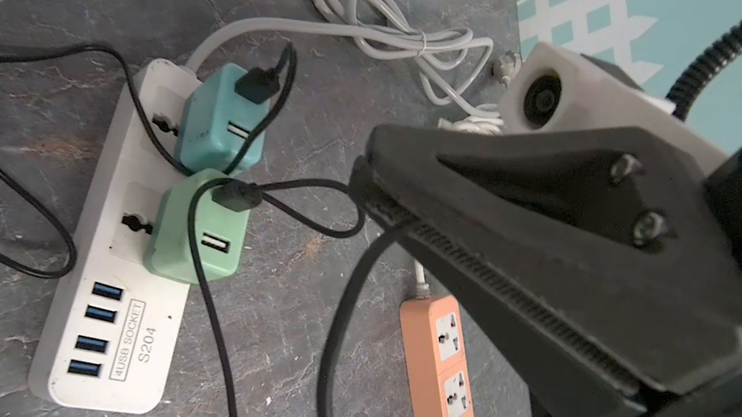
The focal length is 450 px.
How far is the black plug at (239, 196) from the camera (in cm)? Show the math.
Actual span ~ 2.1 cm
Endpoints: (214, 190), (262, 202)
Apparent span = sqrt((262 - 214)**2 + (202 - 190)**2) = 49 px
Distance = focal length * actual span / apparent span = 450 * 2.1 / 49 = 19.3 cm
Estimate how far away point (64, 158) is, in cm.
21.9
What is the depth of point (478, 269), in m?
0.104
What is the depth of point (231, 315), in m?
0.275
